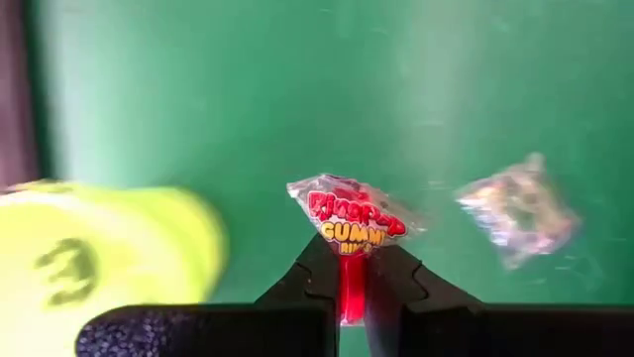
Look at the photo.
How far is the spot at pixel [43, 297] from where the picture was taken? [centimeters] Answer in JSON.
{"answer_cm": 24.0}
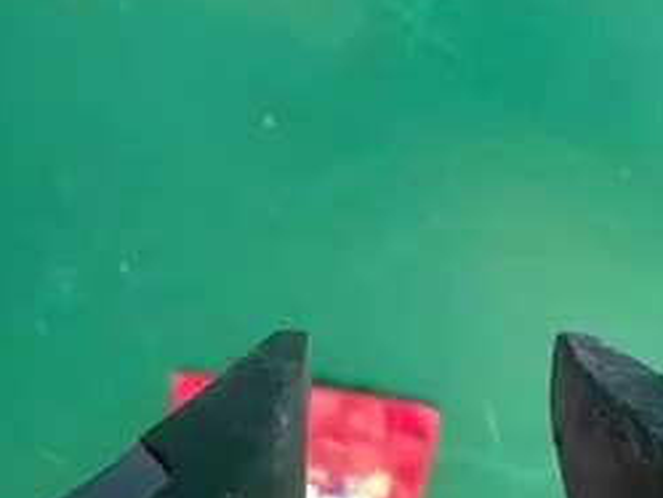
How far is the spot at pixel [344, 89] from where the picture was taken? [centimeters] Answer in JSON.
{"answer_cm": 24.3}
